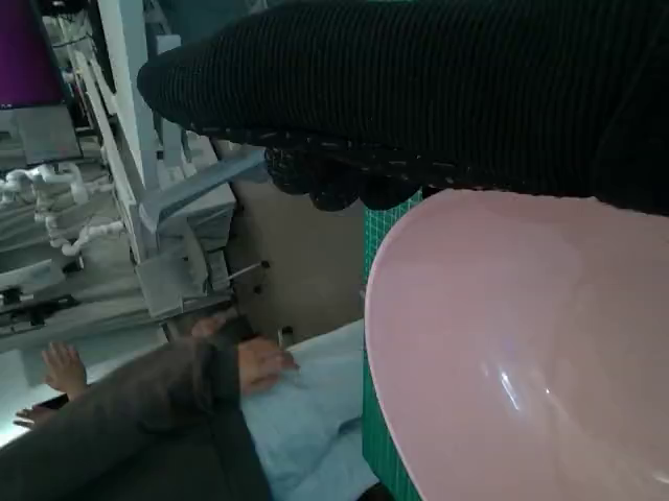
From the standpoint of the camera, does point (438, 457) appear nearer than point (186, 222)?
Yes

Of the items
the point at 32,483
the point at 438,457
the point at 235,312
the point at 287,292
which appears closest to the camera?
the point at 438,457

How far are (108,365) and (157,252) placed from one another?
4.684 feet

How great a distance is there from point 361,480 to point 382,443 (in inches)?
6.80

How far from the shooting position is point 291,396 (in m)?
0.56

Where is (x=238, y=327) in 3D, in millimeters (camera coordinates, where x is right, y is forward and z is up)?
(-902, 4003, -746)

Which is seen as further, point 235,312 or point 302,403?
point 235,312

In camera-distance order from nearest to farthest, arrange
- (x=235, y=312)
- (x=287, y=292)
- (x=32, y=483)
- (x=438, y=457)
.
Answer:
(x=438, y=457) < (x=32, y=483) < (x=287, y=292) < (x=235, y=312)

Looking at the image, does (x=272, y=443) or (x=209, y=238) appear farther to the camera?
(x=209, y=238)

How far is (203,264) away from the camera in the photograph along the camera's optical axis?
313.0 cm

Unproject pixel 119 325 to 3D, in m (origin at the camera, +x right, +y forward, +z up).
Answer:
(-2.091, 4.094, -0.746)

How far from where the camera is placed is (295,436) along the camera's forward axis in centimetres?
56.1

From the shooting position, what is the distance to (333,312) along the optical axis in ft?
7.52

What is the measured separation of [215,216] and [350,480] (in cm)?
288.2

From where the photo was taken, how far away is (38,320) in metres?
3.77

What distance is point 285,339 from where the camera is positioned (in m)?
2.89

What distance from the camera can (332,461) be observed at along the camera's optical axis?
58.8cm

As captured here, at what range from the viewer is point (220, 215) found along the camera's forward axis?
327.1 cm

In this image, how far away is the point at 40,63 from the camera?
1363 mm

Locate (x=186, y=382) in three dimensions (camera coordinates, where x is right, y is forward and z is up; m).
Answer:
(-0.175, 0.498, -0.159)

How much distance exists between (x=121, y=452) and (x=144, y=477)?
0.04m

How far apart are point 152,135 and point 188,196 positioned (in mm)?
435

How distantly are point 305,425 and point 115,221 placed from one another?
13.645ft
